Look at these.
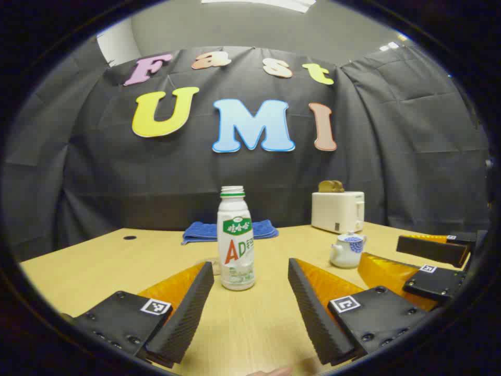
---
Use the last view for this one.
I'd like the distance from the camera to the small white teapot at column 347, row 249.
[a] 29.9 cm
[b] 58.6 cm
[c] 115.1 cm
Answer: a
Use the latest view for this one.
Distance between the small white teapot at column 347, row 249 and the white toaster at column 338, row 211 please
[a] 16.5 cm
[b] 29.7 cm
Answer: b
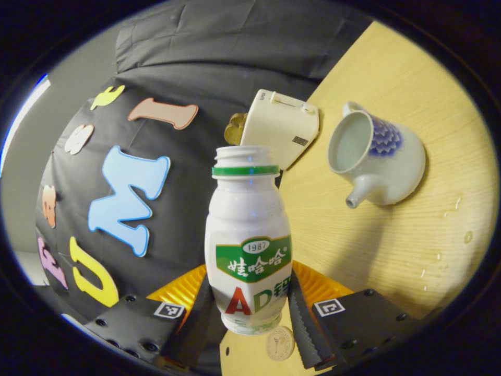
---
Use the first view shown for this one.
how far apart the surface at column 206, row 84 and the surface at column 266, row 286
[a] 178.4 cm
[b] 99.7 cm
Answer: b
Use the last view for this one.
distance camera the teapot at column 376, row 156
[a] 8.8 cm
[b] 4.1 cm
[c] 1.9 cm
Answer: a
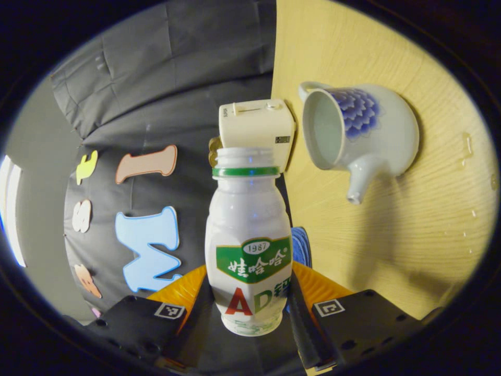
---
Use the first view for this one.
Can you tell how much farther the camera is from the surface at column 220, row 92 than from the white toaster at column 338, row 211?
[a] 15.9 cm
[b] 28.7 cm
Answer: a
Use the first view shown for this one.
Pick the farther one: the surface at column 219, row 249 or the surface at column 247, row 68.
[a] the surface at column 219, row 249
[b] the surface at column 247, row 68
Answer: b
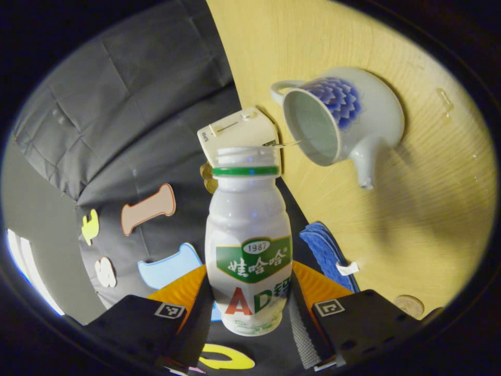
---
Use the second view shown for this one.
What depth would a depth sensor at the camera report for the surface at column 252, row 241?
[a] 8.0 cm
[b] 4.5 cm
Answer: a
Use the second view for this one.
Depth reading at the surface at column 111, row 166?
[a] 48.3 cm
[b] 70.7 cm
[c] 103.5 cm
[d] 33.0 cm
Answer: a
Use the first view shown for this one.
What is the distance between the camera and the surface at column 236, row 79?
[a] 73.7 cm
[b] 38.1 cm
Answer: a
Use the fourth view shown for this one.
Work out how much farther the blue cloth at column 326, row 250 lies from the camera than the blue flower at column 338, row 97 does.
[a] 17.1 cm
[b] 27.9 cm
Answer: b
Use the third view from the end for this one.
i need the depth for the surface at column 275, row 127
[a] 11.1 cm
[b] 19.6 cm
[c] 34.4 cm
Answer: c
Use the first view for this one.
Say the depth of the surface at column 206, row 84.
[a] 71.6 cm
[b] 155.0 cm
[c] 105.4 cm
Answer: a
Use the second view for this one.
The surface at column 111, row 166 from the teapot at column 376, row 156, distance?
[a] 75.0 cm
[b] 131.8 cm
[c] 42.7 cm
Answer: a
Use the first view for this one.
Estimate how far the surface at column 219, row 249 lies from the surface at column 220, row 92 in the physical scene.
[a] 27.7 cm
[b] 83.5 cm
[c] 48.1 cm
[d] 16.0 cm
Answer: b
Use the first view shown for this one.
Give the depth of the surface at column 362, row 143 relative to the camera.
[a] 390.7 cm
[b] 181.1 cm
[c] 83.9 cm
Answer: c
